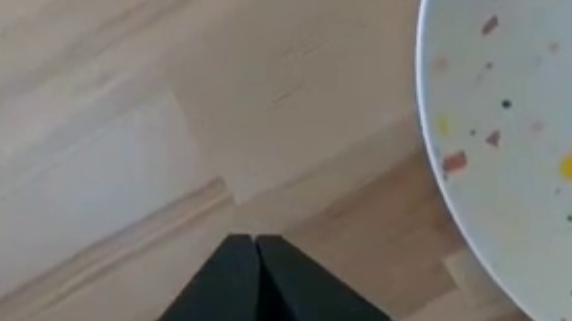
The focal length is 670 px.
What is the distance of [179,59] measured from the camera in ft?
0.665

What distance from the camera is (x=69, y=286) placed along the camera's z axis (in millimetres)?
216

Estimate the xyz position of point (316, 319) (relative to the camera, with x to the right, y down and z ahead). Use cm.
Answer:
(0.3, 1.8, 7.6)

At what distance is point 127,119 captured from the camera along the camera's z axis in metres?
0.206

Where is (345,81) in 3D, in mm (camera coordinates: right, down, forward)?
(16, -23, 200)

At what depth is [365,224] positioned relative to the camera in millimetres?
205

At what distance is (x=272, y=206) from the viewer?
20.6 cm

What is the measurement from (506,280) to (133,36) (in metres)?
0.129

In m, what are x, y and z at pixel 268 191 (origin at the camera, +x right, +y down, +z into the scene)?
(-0.006, 0.009, 0.206)

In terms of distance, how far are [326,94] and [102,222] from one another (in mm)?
82

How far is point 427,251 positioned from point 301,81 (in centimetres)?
6.2

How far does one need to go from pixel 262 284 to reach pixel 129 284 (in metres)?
0.139

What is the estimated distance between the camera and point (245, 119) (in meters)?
0.203

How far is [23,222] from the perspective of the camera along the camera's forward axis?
214 millimetres

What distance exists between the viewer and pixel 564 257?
19.8 centimetres

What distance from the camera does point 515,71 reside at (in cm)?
19.3

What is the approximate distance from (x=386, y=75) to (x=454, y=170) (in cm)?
3.3

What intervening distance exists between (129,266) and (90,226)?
0.71 inches
